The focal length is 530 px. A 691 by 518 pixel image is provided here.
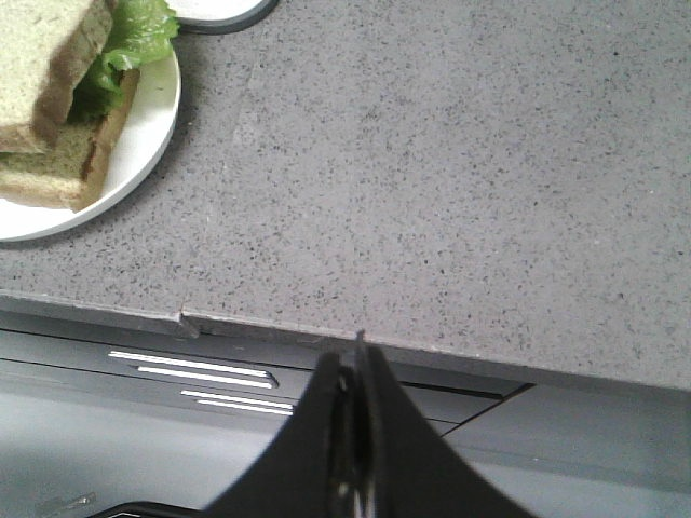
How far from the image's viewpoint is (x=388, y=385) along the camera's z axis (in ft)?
0.31

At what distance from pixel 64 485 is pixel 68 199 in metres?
1.03

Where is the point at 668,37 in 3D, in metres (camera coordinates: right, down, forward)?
(0.220, -0.141, 0.360)

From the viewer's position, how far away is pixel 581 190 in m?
0.31

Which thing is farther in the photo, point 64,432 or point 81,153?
point 64,432

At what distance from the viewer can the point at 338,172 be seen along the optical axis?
320 mm

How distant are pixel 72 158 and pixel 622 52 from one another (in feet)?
1.15

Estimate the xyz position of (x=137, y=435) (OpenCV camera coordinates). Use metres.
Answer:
(-0.425, 0.393, 1.114)

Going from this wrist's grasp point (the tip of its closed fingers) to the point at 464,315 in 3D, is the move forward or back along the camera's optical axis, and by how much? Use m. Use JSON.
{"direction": "forward", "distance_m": 0.166}

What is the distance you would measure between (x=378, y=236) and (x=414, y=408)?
0.711 ft

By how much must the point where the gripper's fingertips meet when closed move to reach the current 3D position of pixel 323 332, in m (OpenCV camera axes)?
(-0.013, 0.014, 0.163)

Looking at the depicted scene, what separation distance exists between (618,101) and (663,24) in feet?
0.26

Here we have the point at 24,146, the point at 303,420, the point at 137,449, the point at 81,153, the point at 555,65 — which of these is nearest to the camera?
the point at 303,420

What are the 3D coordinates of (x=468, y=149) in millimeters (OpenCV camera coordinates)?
(77, -59, 325)

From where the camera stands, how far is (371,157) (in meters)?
0.32

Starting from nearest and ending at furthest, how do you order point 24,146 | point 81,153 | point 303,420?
point 303,420 < point 24,146 < point 81,153

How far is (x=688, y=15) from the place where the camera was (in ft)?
1.21

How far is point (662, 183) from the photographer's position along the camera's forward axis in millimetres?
313

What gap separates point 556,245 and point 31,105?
277mm

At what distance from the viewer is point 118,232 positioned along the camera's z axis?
30.6cm

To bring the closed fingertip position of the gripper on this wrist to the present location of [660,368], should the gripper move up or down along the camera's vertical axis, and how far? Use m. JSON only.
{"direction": "down", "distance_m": 0.029}

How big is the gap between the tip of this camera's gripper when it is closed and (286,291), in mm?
176

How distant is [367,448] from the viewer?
8.6 centimetres

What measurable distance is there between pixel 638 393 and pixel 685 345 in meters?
0.03

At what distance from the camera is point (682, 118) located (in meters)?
0.33

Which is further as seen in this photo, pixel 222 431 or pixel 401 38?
pixel 222 431

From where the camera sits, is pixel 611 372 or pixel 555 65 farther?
pixel 555 65
